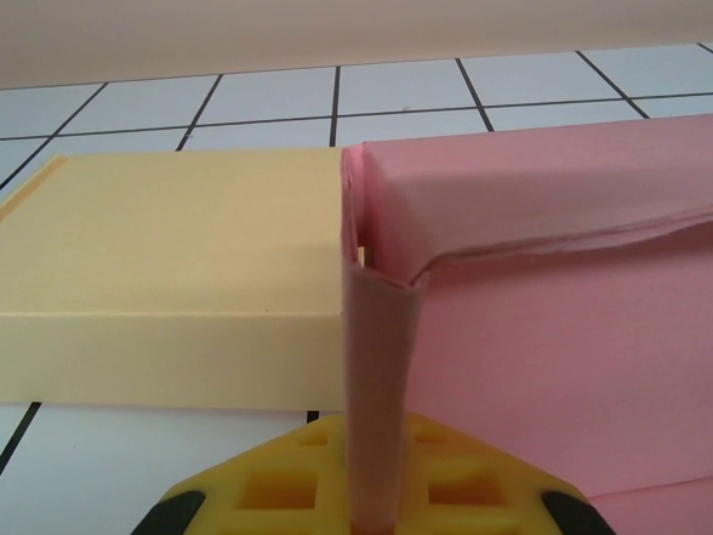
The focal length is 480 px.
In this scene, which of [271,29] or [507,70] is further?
[271,29]

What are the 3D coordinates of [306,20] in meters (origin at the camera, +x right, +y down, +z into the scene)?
(-0.044, -0.216, 0.415)

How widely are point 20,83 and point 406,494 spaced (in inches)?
21.43

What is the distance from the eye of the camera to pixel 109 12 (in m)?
0.413

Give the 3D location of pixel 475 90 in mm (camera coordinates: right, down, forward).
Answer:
(87, -129, 346)

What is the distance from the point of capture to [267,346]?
143mm

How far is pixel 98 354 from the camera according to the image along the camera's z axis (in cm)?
15.2

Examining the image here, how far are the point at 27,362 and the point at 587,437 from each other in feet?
0.561

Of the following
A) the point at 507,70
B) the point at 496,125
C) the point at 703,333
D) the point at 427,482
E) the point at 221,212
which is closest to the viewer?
the point at 427,482

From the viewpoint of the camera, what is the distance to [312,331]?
0.138 meters

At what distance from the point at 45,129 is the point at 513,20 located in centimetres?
38.7

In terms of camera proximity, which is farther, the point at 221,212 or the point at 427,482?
the point at 221,212

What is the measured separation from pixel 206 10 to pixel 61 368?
1.185 feet

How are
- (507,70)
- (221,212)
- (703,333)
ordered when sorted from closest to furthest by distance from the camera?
(703,333) → (221,212) → (507,70)

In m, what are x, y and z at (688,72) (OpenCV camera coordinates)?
(0.245, -0.144, 0.345)

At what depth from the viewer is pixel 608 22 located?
412 millimetres

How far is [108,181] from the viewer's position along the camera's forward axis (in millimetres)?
201

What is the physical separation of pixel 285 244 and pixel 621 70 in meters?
0.329

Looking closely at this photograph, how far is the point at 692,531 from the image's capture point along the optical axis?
124 millimetres

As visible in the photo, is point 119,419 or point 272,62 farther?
point 272,62

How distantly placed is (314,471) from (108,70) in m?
0.484

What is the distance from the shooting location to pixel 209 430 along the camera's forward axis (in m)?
0.159

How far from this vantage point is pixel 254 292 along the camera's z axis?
0.144 metres
